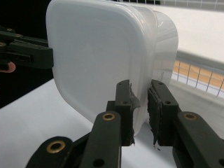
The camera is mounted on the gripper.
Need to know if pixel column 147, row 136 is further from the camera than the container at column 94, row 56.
yes
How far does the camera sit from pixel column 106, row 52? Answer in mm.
125 millimeters
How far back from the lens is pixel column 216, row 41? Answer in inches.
6.9 inches
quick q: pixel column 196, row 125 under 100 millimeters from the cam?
yes
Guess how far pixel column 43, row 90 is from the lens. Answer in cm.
50.9 centimeters
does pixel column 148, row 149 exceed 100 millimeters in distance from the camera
yes
